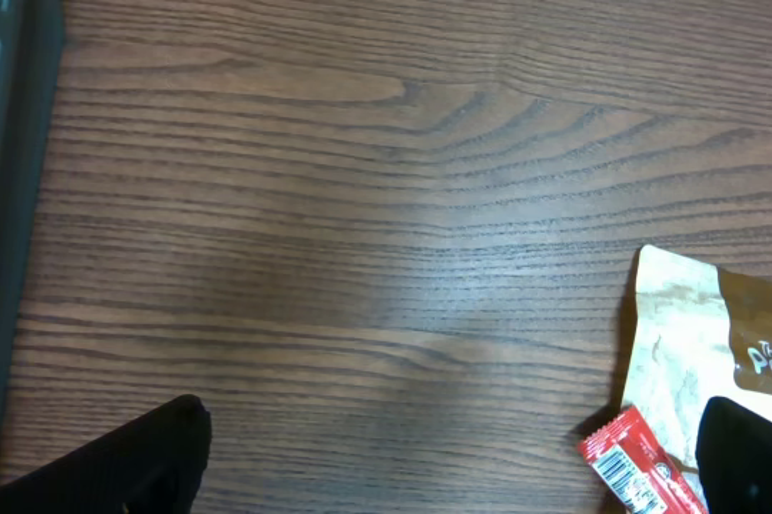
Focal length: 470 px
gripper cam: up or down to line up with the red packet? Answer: Down, in the image.
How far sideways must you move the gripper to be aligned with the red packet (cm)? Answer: Roughly 8.1 centimetres to the right for the red packet.
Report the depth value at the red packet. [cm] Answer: 21.2 centimetres, roughly.
